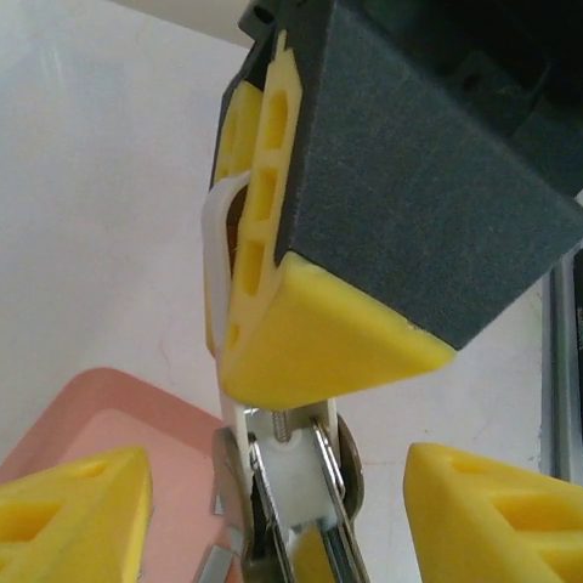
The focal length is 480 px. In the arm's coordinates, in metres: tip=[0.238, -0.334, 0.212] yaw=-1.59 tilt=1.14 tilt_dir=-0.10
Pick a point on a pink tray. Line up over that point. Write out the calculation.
Pink tray: at (106, 409)
Going straight down, the gripper lands at: (275, 475)
Error right in the image ≈ -0.076 m
Error up in the image ≈ 0.095 m
Image right, in the arm's axes = (cos(yaw), sin(yaw)) = (cos(-1.59), sin(-1.59)) = (-0.019, -1.000)
Image up, in the arm's axes = (-sin(yaw), cos(yaw)) = (1.000, -0.019)
Move = error right × image right + error up × image up = -0.076 × (-0.019, -1.000) + 0.095 × (1.000, -0.019) = (0.096, 0.074) m
Goal = tip + move = (0.238, -0.334) + (0.096, 0.074) = (0.334, -0.260) m
Length of the move = √(0.096² + 0.074²) = 0.121 m
Already lined up (within 0.02 m)? 0.121 ≥ 0.02, so no
